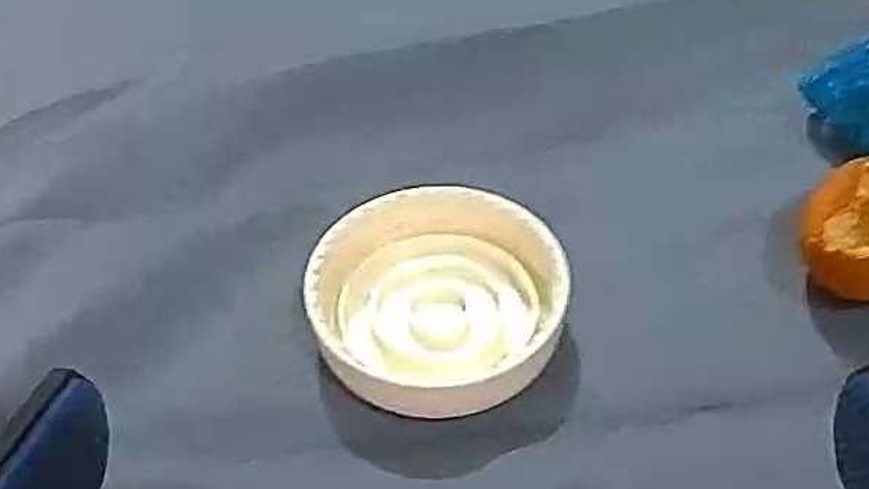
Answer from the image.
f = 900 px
Q1. narrower than 4 in, the cream plastic lid at (437, 294)? Return a boolean.
A1. True

Q2. Find the depth of the cream plastic lid at (437, 294). I need it in inches. Digits only.
A2. 8.2

